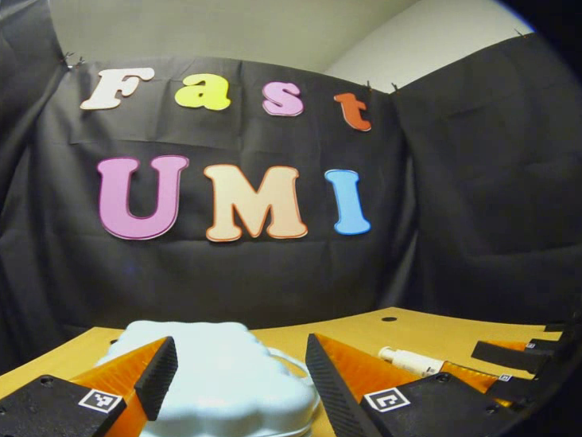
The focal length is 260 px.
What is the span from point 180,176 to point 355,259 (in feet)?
2.300

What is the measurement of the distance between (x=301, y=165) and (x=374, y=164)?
35.6 centimetres

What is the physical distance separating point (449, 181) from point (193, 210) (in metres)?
1.071

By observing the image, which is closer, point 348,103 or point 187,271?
point 187,271

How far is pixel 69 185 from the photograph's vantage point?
60.4 centimetres

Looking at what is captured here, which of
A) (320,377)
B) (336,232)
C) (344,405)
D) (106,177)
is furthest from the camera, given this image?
(336,232)

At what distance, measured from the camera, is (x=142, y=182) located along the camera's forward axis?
70.5 centimetres

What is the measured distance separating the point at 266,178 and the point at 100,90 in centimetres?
81.2

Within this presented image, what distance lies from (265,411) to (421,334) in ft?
1.924

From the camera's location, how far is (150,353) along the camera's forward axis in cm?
10.0

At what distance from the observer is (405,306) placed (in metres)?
0.972

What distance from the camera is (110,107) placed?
0.697 metres

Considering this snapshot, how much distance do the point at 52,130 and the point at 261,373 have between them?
1.098 meters

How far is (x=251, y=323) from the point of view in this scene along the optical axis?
2.506 feet

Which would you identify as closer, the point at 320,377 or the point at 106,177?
the point at 320,377

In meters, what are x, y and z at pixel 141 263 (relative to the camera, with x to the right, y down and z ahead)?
(-0.449, 0.154, 0.666)

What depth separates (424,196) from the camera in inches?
40.65

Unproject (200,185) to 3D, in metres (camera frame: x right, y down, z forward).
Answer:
(-0.287, -0.125, 0.775)

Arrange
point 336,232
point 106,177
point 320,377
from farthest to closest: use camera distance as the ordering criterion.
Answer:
point 336,232 → point 106,177 → point 320,377

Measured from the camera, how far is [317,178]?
37.08 inches

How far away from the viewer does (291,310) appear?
81.7 cm

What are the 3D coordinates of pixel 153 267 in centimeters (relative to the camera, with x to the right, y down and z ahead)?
(-41.3, 17.1, 68.0)
